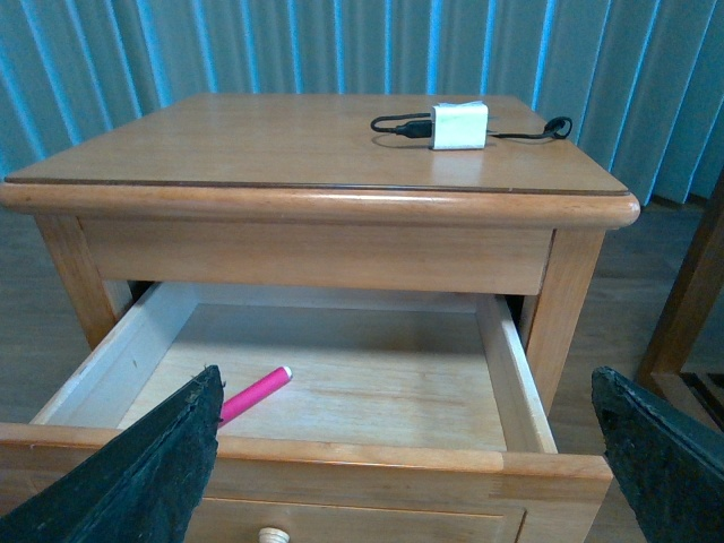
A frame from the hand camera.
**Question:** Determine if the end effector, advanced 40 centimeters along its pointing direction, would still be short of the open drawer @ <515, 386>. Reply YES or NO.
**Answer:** NO

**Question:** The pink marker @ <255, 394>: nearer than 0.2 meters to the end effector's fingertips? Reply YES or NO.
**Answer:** NO

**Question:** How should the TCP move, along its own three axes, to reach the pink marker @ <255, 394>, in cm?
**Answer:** Measured from the fingertips in the tool frame, the pink marker @ <255, 394> lies 10.8 centimeters to the left, 23.0 centimeters down and 22.7 centimeters forward.

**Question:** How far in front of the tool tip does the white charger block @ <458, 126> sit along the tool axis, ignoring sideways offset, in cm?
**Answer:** Estimated 33.7 centimeters.

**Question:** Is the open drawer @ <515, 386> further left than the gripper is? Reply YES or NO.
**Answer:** NO

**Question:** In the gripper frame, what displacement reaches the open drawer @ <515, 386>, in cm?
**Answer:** Shift 11.2 centimeters to the right, 18.3 centimeters down and 18.9 centimeters forward.

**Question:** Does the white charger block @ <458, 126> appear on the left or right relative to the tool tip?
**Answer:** Confirmed: right.

